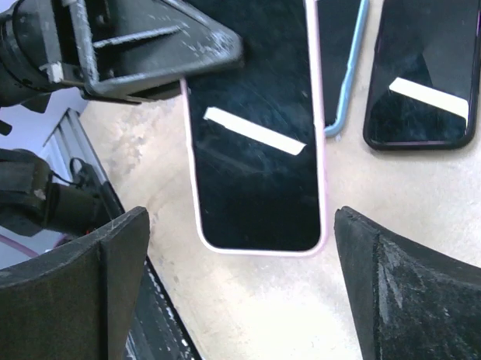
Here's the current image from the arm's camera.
<question>How far ahead of your fingertips is the pink case @ (320,109), counting only the way the gripper faces (centimeters)? Number only.</question>
<answer>4.6</answer>
<question>Report the distance the dark-cased phone @ (427,47) lies ahead of the fingertips along the gripper's heading. Measure in centimeters. Number only.</question>
<answer>15.6</answer>
<question>What's the spacing between the jaw tips and the light-blue case @ (345,90) (centimeters)? Number only.</question>
<answer>18.7</answer>
<question>How far sideways must you move the gripper to be aligned with the dark-cased phone @ (427,47) (centimeters)? Number only. Positive means right.</question>
<answer>+14.0</answer>
